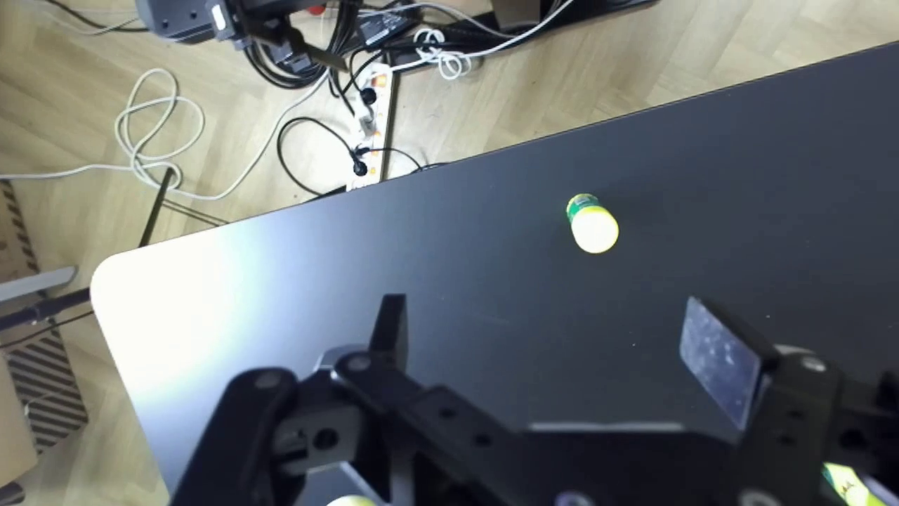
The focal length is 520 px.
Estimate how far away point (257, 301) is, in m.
0.562
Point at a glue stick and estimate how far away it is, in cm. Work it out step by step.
Position in the image: (592, 224)
Endpoints: (573, 238), (607, 209)
Apparent size = √((607 − 573)² + (238 − 209)²) = 45 px
Physical size ≈ 3.1 cm
Depth = focal length × physical size / apparent size = 520 × 3.1 / 45 = 35.8 cm
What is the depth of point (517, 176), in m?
0.486
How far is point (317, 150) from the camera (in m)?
1.288
